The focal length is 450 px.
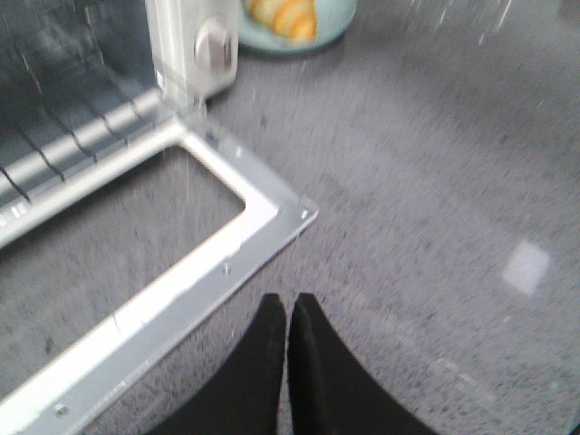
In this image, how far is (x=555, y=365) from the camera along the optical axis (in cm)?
32.1

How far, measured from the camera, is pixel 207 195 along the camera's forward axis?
14.85 inches

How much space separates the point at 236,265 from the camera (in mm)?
304

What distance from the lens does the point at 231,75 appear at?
410 mm

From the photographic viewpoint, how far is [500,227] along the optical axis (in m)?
0.392

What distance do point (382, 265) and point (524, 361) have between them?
117mm

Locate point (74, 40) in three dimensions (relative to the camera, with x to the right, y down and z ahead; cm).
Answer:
(-18.8, -13.9, 39.3)

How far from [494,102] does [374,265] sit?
269mm

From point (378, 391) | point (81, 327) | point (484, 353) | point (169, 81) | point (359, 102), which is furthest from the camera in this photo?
point (359, 102)

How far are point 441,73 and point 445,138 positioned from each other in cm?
10.9

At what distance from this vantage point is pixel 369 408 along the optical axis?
0.217 ft

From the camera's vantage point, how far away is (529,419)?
0.972 ft

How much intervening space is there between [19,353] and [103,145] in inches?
5.99

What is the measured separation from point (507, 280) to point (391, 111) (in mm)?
206

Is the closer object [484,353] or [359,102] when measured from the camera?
[484,353]

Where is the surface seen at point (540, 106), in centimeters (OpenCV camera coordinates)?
(28.0, -10.4, 50.6)

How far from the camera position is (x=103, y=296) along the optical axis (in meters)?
0.312

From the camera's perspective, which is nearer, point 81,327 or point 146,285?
point 81,327

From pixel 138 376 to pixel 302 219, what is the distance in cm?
14.9

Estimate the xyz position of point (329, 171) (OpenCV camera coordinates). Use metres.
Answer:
(0.036, -0.026, 0.411)

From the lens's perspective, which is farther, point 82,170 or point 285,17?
point 285,17

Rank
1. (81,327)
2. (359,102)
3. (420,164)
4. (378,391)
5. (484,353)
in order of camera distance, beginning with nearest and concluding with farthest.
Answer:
(378,391)
(81,327)
(484,353)
(420,164)
(359,102)

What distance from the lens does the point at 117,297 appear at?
1.026ft
